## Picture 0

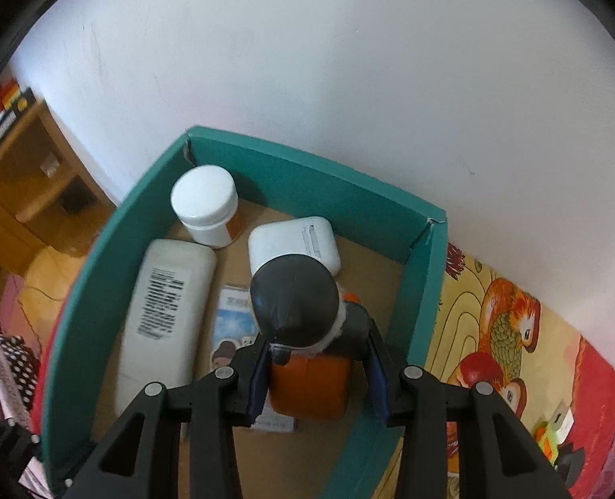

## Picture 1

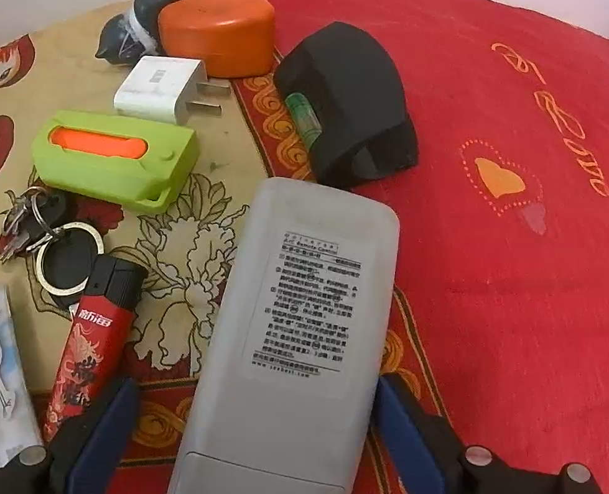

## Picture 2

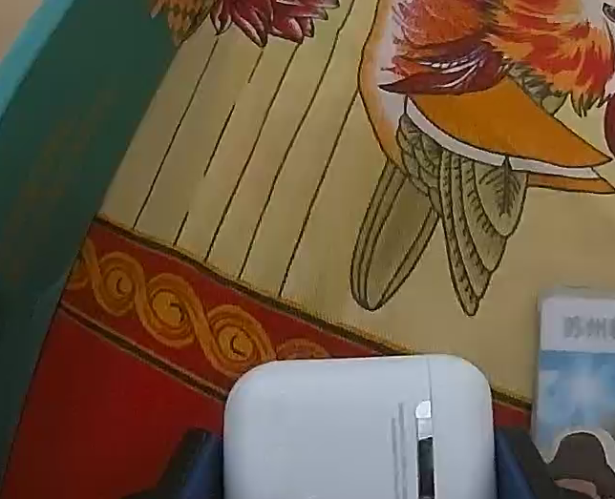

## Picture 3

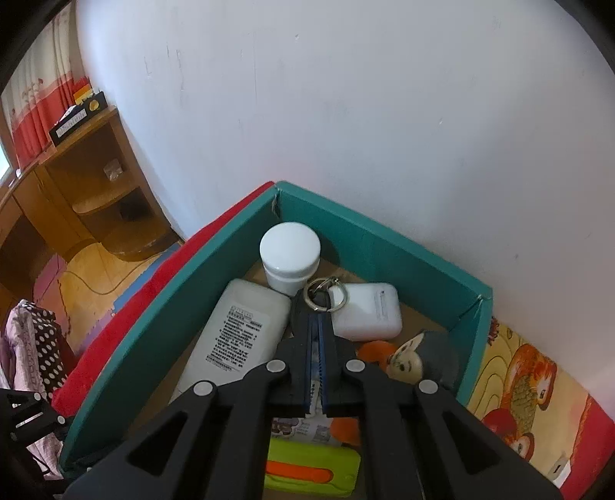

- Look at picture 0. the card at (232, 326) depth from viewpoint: 0.140 m
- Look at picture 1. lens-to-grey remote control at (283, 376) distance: 0.099 m
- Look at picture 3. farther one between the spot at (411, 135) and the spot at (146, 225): the spot at (146, 225)
